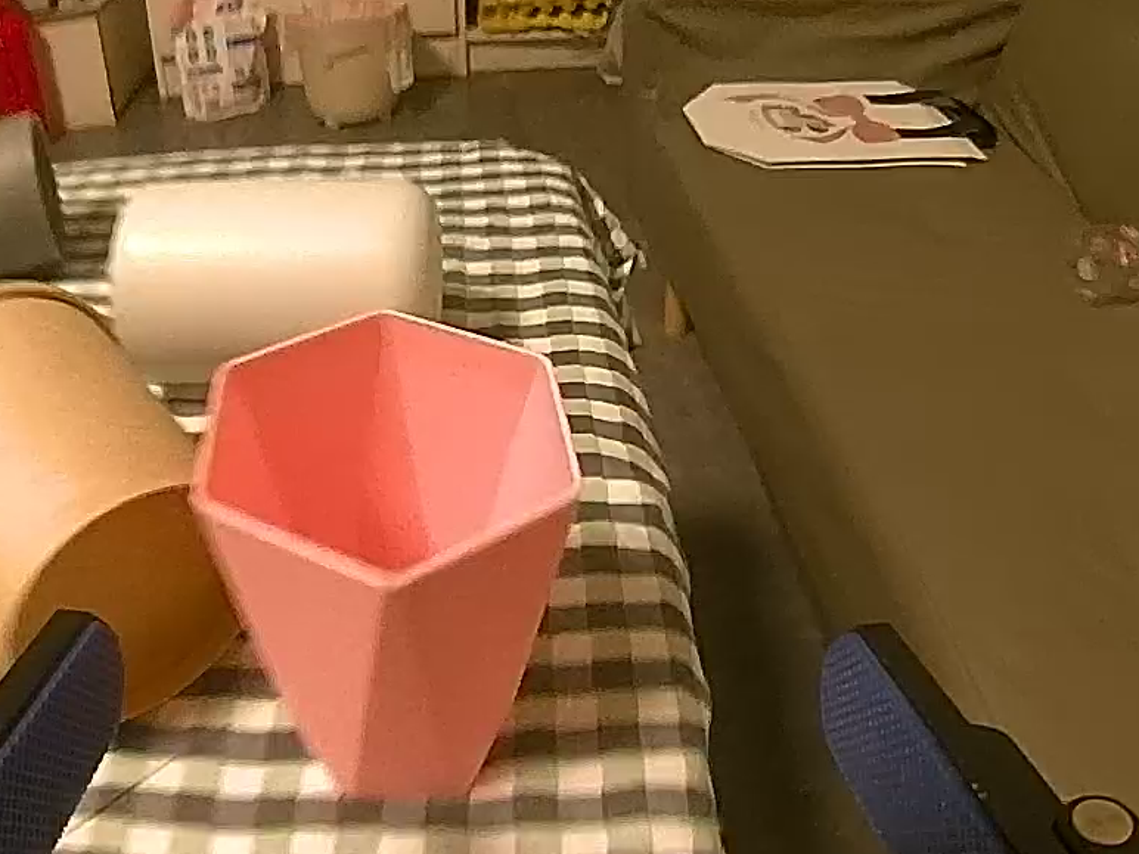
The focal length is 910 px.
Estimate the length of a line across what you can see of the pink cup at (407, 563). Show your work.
True size ≈ 6.3 cm
Opposite edges: (191, 503), (547, 603)
Apparent size = √((547 − 191)² + (603 − 503)²) = 370 px
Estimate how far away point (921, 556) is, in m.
0.507
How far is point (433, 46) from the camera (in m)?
1.956
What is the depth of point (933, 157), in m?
0.914
